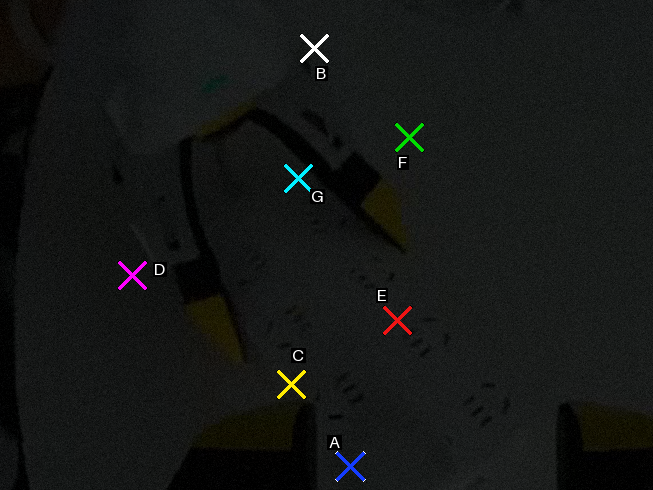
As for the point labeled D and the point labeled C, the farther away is the point labeled D.
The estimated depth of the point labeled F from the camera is 0.345 m.
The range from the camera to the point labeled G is 0.331 m.
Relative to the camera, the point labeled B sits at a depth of 0.422 m.
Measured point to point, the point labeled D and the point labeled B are 0.260 m apart.
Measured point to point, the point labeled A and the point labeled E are 0.085 m apart.
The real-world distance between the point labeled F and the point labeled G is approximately 0.089 m.
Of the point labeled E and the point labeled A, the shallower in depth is the point labeled A.
